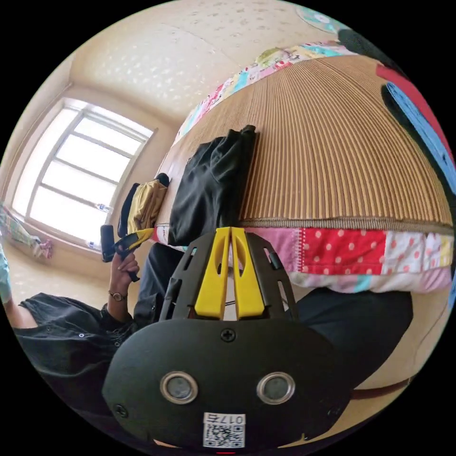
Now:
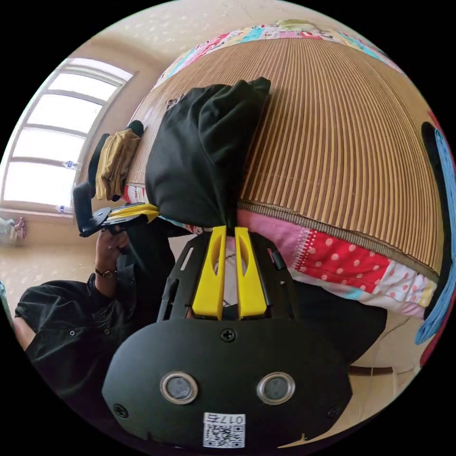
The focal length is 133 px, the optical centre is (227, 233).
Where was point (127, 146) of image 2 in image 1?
[156, 194]
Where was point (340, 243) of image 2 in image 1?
[329, 232]
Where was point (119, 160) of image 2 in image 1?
[149, 205]
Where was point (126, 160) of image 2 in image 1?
[155, 206]
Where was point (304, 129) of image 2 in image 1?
[284, 157]
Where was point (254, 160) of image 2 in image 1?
[251, 189]
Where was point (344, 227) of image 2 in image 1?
[327, 217]
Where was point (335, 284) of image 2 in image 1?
[339, 277]
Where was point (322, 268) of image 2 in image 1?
[321, 262]
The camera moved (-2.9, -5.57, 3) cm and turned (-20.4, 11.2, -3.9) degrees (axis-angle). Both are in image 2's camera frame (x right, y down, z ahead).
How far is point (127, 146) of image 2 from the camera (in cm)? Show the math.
Same point in image 1: (156, 194)
Lens distortion: too large to triangulate
Depth by eye ≈ 39.2 cm
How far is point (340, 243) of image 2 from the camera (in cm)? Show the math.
Same point in image 1: (329, 232)
Lens distortion: too large to triangulate
Depth by eye ≈ 11.7 cm
